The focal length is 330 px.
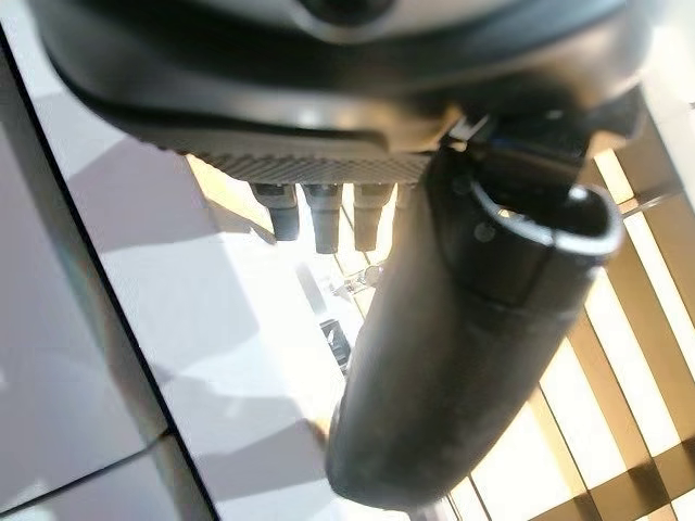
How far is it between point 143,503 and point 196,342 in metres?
0.08

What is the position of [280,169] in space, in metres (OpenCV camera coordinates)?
(-0.020, -0.025, 0.080)

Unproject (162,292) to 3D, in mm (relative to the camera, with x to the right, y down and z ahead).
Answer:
(-64, 6, 107)

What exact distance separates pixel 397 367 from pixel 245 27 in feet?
0.20

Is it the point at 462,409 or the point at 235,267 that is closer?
the point at 462,409

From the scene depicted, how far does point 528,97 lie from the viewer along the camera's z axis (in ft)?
0.16

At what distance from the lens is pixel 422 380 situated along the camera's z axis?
65mm

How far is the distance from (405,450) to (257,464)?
6.2cm

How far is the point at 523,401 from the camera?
63 millimetres

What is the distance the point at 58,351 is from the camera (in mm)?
122

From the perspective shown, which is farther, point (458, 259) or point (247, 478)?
point (247, 478)

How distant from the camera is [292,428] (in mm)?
109

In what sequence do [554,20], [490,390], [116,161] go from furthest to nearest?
[116,161]
[490,390]
[554,20]

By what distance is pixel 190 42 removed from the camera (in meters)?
0.04

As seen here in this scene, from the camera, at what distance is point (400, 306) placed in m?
0.06

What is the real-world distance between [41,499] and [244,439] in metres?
0.10

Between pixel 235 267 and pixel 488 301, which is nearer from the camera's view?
pixel 488 301

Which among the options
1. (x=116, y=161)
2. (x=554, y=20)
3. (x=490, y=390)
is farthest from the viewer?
(x=116, y=161)

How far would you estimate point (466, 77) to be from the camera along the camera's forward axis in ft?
0.15

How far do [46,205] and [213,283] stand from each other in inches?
2.51

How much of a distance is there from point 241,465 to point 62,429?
0.08 metres

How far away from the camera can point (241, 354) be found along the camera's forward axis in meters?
0.11

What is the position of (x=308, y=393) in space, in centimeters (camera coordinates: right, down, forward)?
(-1.9, 4.1, 11.5)
